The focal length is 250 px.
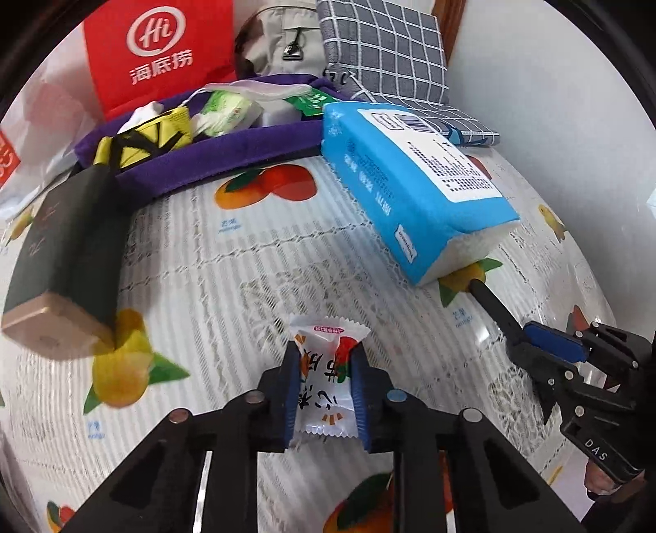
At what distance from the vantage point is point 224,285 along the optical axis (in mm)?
145

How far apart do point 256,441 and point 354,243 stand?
13.8 cm

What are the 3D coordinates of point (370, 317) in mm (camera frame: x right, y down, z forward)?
(27, 19, 144)

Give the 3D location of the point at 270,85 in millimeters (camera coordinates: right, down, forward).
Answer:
(-58, -218, 207)

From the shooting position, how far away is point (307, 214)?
18.0 cm

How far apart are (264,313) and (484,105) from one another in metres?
0.650

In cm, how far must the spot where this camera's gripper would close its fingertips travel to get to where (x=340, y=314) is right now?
2.4

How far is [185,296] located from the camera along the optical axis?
138mm

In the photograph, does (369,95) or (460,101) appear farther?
(460,101)

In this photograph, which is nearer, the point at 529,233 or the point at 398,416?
the point at 398,416

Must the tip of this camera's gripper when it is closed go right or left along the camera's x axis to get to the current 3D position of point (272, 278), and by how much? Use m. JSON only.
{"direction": "left", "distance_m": 0.031}

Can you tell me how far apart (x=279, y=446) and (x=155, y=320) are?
11.3 cm

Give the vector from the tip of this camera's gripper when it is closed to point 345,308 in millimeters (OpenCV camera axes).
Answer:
(12, -21, 15)

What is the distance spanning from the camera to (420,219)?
0.415 feet

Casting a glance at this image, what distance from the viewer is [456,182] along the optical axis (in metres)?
0.130

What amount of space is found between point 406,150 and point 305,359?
13.8 cm

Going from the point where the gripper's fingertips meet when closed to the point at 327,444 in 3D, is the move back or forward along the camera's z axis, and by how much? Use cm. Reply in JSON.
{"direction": "back", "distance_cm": 2.3}

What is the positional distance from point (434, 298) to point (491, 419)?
92 millimetres

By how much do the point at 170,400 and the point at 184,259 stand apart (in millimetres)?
91

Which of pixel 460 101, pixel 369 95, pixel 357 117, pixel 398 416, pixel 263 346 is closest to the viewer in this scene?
pixel 398 416

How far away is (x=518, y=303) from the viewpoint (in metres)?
0.161

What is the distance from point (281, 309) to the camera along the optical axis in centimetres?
14.1

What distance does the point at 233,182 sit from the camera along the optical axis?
19.0 centimetres

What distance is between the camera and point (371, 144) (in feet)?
0.466

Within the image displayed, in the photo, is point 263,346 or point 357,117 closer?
point 263,346

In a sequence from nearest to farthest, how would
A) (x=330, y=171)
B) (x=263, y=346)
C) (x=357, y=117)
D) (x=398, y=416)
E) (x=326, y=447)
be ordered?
(x=398, y=416)
(x=326, y=447)
(x=263, y=346)
(x=357, y=117)
(x=330, y=171)

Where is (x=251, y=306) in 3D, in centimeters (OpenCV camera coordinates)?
(-4.1, 1.2, 14.0)
